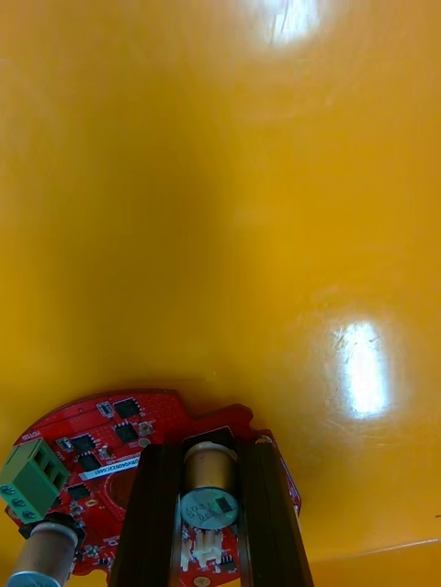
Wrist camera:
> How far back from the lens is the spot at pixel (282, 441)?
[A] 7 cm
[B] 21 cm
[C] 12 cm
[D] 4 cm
[C]
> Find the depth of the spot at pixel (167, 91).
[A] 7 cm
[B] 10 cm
[A]
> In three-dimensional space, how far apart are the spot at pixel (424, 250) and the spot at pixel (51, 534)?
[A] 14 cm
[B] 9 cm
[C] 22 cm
[A]
